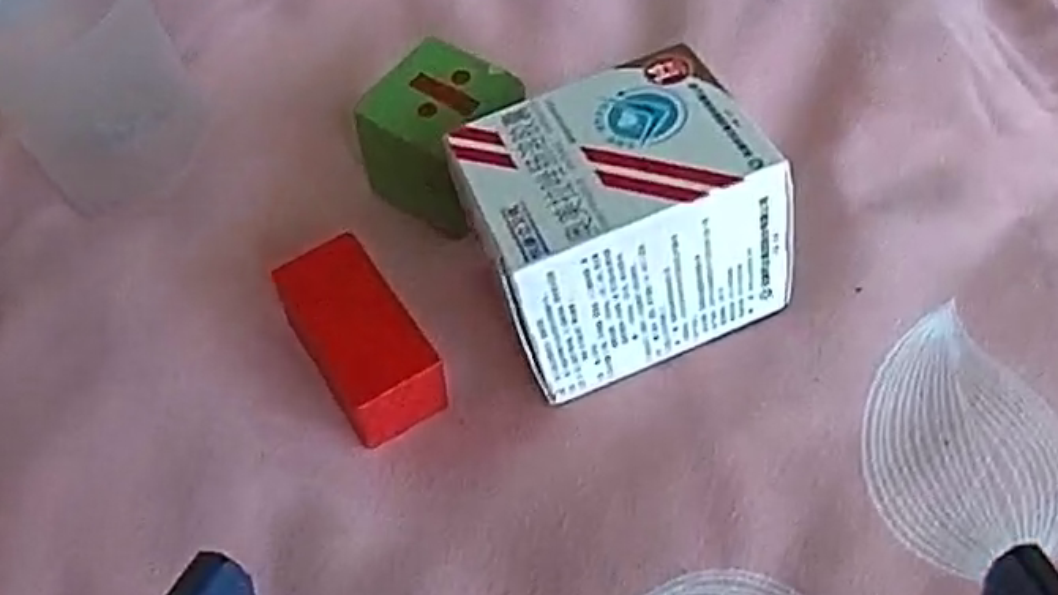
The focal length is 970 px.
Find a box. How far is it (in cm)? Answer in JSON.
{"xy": [643, 251], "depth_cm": 17.3}
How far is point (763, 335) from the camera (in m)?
0.20
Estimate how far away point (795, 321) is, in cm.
20.3
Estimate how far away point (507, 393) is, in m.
0.20
